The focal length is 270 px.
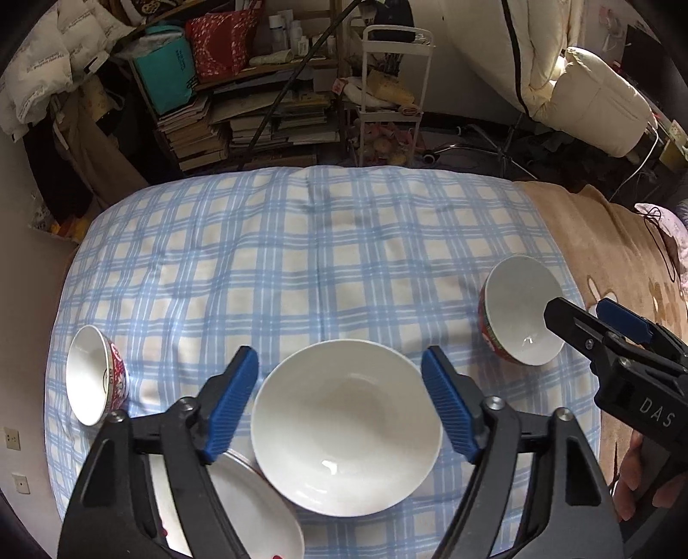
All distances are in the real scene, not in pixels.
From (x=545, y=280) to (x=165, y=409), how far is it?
1.398 feet

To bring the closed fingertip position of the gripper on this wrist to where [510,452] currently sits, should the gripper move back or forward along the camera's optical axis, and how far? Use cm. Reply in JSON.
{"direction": "back", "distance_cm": 8.3}

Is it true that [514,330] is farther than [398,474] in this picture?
Yes

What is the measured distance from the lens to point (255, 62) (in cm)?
60.8

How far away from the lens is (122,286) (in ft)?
0.90

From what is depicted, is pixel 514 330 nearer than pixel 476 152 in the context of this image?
Yes

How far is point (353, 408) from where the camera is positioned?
200 millimetres

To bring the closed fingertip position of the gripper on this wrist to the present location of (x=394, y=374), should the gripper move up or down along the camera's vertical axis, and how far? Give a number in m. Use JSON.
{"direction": "down", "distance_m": 0.036}

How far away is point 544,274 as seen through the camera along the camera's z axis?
0.22 m

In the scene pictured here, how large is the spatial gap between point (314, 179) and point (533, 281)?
306 millimetres

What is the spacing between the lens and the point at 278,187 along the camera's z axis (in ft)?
1.10

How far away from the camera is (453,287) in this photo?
27.0 centimetres

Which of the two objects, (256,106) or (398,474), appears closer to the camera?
(398,474)

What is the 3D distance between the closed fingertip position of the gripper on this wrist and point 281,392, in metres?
0.09

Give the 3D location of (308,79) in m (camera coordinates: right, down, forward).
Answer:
(-0.111, -0.696, 0.725)

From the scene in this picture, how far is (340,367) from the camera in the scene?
7.82 inches

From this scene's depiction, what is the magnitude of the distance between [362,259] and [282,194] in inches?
5.53

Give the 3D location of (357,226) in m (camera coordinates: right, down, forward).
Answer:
(0.021, -0.063, 0.309)

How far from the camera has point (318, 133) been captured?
88.3 centimetres

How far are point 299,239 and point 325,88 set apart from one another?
2.546ft

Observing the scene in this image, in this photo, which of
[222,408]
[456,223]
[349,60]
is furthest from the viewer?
[349,60]

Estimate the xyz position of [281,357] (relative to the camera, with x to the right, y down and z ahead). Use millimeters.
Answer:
(-55, 73, 238)

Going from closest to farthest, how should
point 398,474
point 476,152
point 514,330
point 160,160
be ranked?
point 398,474, point 514,330, point 160,160, point 476,152

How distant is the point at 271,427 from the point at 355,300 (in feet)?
0.47

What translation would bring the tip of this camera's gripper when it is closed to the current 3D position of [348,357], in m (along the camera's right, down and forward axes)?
(0.006, 0.024, 0.065)

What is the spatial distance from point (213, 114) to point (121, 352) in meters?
0.86

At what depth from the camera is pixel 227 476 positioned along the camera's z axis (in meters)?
0.18
